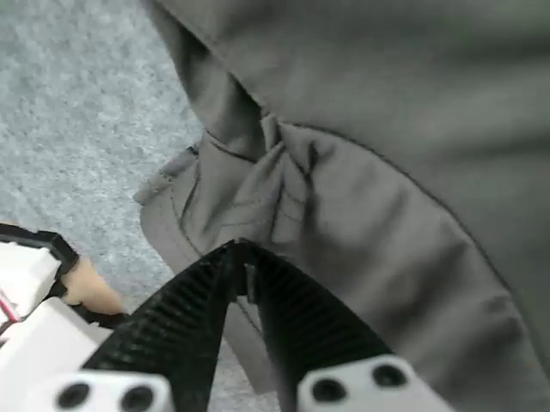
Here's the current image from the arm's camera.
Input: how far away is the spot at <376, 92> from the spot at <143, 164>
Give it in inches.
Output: about 3.2 inches
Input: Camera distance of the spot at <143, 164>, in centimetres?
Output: about 13.6 centimetres
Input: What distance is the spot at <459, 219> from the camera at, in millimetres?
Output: about 118 millimetres
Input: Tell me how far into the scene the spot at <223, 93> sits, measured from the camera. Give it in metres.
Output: about 0.114 metres
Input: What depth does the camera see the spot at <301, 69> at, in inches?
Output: about 4.1 inches
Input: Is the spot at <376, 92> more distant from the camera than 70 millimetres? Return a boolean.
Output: true
